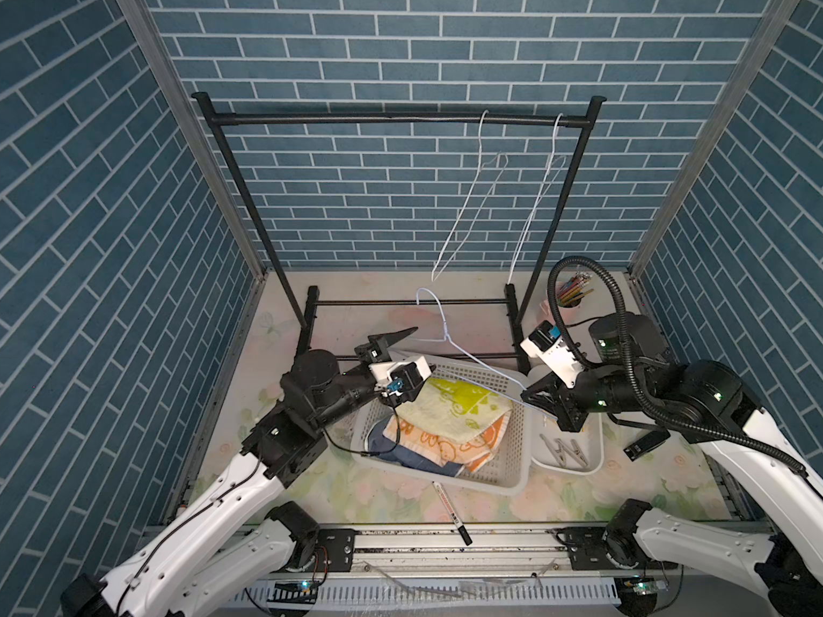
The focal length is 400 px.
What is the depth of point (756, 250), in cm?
81.4
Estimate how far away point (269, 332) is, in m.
1.086
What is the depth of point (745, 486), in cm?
42.6
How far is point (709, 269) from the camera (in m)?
0.949
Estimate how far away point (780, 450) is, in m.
0.403
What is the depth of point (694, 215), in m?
1.012
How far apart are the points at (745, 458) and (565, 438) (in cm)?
51.6
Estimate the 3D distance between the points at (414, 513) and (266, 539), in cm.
29.9
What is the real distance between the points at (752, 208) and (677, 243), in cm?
26.1
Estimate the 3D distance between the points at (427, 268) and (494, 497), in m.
0.708
